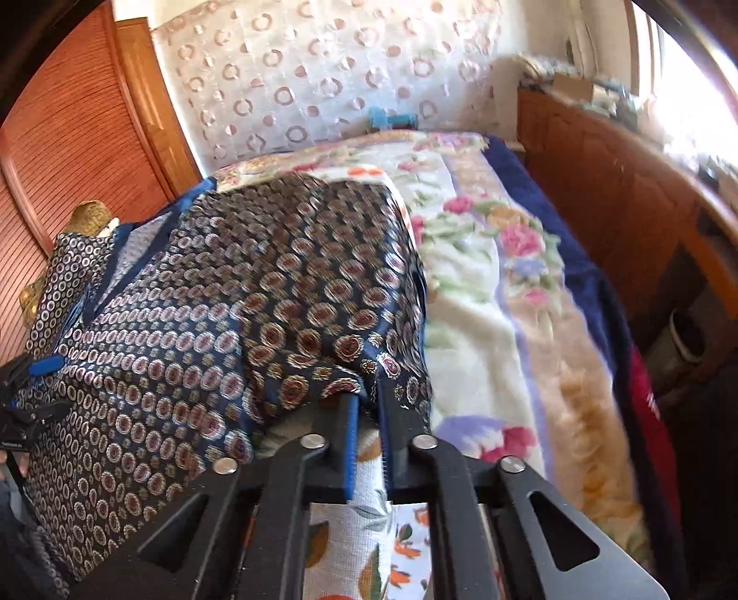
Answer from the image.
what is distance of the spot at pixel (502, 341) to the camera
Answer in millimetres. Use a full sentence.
Looking through the camera, the spot at pixel (502, 341) is about 397 mm away.
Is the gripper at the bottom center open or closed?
It is nearly closed, with its jaws pinching the dark patterned fabric.
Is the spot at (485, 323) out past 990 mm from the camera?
No
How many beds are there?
Just one.
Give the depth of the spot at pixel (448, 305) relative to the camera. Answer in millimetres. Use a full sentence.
Looking through the camera, the spot at pixel (448, 305) is about 445 mm away.
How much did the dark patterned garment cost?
Can't tell from the photo.
